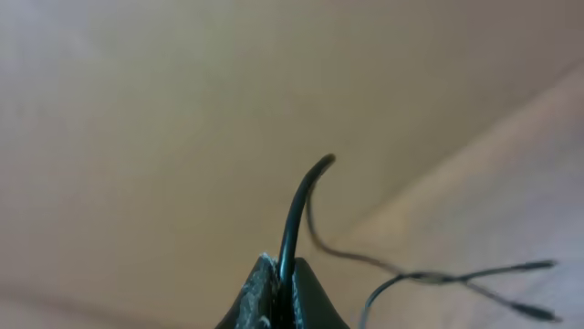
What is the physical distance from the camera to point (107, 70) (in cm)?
41.3

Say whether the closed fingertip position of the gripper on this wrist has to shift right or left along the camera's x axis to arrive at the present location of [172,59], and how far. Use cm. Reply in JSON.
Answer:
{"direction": "left", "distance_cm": 16.6}

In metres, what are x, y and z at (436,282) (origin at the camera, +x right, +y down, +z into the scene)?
(0.246, 0.199, 0.490)

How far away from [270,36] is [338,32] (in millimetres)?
100

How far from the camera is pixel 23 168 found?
1.608 ft

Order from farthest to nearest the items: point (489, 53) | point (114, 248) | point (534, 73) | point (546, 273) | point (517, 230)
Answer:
1. point (114, 248)
2. point (534, 73)
3. point (489, 53)
4. point (517, 230)
5. point (546, 273)

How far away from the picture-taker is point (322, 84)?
0.48m

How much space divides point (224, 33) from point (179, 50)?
0.07 m

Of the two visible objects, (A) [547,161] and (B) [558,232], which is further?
(A) [547,161]

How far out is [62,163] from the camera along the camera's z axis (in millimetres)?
494

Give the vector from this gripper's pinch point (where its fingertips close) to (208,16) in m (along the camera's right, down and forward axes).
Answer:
(-0.107, -0.228, 0.295)

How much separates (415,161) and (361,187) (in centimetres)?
12.2

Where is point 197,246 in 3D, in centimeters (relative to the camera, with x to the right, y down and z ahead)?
(-21.1, 19.1, 67.8)

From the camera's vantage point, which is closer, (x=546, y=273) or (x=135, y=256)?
(x=546, y=273)

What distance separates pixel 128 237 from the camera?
629mm

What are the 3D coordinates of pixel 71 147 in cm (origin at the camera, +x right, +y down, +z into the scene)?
(-35.6, -2.5, 48.0)

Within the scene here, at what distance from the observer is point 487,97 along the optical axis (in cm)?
53.2

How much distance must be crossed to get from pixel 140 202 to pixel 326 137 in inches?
14.91

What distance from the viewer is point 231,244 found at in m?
0.69

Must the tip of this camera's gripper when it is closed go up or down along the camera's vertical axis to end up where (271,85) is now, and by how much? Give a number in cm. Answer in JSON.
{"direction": "up", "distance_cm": 15.7}

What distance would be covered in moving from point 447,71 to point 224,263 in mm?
632

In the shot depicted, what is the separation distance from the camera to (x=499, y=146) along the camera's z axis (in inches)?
20.40

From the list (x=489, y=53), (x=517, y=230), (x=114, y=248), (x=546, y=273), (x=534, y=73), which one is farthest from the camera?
(x=114, y=248)

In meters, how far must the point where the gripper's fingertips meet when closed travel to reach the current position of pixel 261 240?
0.62

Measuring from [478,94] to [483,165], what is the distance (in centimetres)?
12.8

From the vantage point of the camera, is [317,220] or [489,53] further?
[317,220]

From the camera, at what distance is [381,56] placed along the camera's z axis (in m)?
0.46
